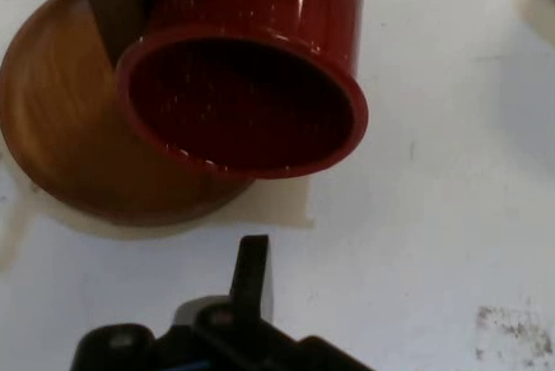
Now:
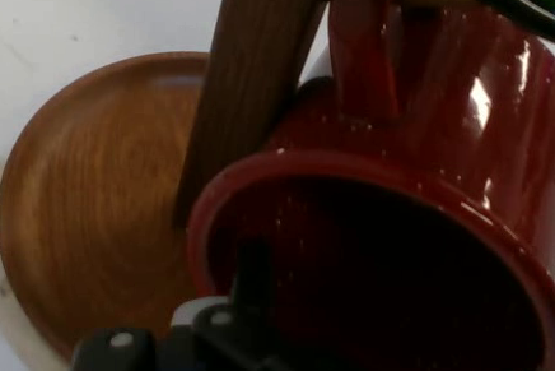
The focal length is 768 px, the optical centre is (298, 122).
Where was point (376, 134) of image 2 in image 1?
[196, 4]
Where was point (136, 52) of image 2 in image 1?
out of view
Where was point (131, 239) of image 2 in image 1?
[102, 124]
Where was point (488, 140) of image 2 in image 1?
out of view
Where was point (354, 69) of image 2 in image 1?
out of view
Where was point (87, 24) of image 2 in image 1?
out of view
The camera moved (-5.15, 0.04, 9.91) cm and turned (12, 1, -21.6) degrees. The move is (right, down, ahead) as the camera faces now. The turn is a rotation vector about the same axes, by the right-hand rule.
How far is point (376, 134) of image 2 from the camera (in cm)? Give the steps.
In image 1: (196, 4)
Lens distortion: small
Corrected for the turn = (196, 4) rotated by (-12, -1, 21.6) degrees = (204, 131)
Shift in x = 204 − 376 = -172 px
Pixels from centre = 204 − 298 = -94 px
Depth = (focal length × move right − pixels from centre × move ahead) ÷ shift = (768 × (-5.15) − (-94) × 9.91) ÷ (-172) = (-3955.2 − (-931.54)) ÷ (-172) = -3023.66 ÷ (-172) = 17.6 cm
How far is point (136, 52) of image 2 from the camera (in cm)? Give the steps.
In image 1: out of view, so can't triangulate
Depth ≈ 34.2 cm
